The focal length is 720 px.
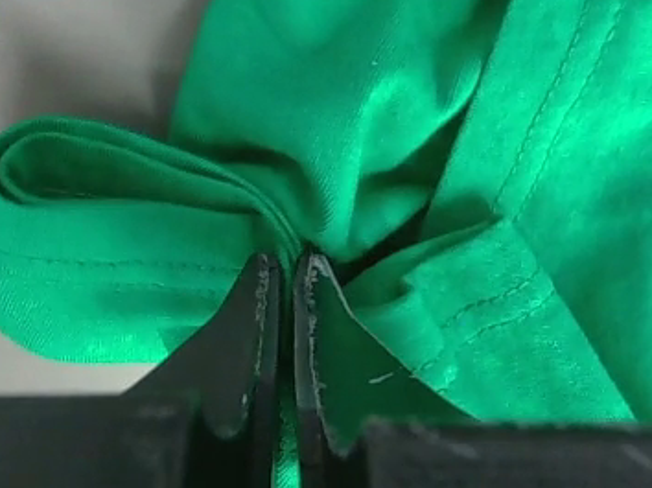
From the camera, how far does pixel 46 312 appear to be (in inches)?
5.91

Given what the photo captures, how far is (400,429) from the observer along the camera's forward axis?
3.4 cm

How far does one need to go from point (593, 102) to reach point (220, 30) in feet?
0.238

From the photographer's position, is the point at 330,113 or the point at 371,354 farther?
the point at 330,113

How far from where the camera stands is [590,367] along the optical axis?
15.7 cm

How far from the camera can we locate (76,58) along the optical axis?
138 millimetres

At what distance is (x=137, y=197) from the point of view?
14.4cm

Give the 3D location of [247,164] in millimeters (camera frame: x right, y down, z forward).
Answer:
(-15, -16, 140)

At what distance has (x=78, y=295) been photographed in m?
0.148

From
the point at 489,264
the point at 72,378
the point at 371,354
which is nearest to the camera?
the point at 371,354

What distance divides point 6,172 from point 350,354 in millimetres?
84

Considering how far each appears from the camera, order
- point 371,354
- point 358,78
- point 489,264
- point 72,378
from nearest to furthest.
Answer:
1. point 371,354
2. point 358,78
3. point 489,264
4. point 72,378

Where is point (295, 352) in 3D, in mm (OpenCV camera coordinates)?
(-4, 14, 97)

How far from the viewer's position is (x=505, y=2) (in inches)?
5.31

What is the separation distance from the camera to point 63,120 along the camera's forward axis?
0.134 metres

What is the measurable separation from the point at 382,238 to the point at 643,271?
5.5cm

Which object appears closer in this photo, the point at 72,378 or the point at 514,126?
the point at 514,126

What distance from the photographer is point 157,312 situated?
151 millimetres

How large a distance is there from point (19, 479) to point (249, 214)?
0.111m

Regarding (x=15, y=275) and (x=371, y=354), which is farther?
(x=15, y=275)

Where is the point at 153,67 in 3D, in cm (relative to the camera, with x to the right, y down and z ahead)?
(-3.5, -3.6, 14.3)

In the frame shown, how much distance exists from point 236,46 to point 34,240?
56 millimetres

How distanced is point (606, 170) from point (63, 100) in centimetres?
11.2
